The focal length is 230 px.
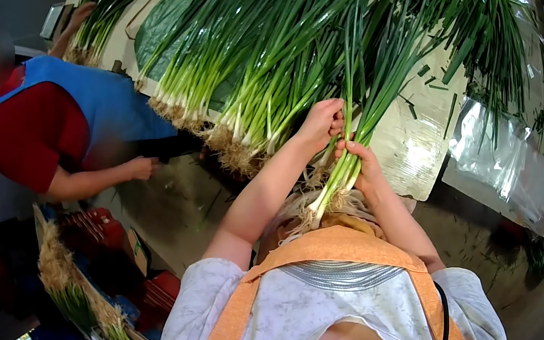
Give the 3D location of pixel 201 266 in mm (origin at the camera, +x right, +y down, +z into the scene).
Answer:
(-100, 134, 298)

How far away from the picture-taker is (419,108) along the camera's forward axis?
51.1cm

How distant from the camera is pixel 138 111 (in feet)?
2.451

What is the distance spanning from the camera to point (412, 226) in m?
0.364

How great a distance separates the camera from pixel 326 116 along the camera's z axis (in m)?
0.387

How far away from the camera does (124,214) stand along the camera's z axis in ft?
6.002

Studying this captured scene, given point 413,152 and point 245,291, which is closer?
point 245,291

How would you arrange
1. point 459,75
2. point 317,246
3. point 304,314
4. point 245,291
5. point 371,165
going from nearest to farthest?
point 304,314 → point 245,291 → point 317,246 → point 371,165 → point 459,75

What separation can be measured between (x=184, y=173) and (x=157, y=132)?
78.4cm

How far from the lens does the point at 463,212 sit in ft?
3.893

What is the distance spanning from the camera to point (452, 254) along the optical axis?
1183mm

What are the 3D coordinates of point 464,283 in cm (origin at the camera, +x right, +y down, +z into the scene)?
(26.8, 16.9, 21.8)

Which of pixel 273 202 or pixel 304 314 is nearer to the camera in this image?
pixel 304 314

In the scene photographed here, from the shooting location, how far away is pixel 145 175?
0.671 m

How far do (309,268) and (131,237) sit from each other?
85.16 inches

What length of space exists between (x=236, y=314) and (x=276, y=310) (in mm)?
42

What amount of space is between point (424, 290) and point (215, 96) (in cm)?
65.1

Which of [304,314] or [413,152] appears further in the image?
[413,152]

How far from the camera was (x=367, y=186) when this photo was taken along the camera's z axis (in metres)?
0.406

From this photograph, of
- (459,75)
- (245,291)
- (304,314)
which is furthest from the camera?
(459,75)

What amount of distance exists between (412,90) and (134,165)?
865mm

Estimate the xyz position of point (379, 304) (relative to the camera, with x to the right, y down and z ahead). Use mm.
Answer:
(110, 145, 199)

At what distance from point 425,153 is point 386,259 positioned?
42.1 centimetres
